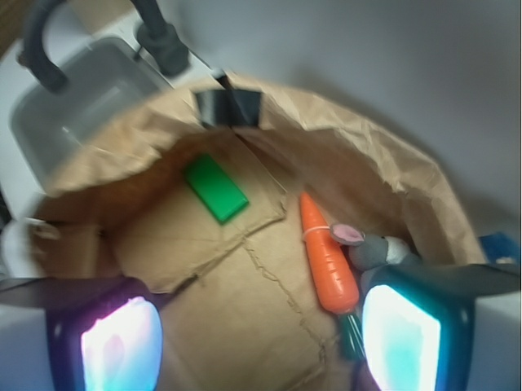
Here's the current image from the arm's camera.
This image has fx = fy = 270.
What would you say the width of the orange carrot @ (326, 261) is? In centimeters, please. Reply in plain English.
Side to side, the width of the orange carrot @ (326, 261) is about 2.6 centimeters.
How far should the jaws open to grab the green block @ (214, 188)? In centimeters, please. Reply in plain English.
Measured across, the green block @ (214, 188) comes to 3.1 centimeters.
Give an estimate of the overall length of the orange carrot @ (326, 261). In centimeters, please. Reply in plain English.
At full length, the orange carrot @ (326, 261) measures close to 9.3 centimeters.
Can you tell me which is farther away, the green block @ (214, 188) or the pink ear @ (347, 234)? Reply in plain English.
Between the green block @ (214, 188) and the pink ear @ (347, 234), the greater distance from the camera belongs to the green block.
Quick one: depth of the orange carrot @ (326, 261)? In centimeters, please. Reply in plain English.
Along the camera's viewing axis, the orange carrot @ (326, 261) is 19.6 centimeters out.
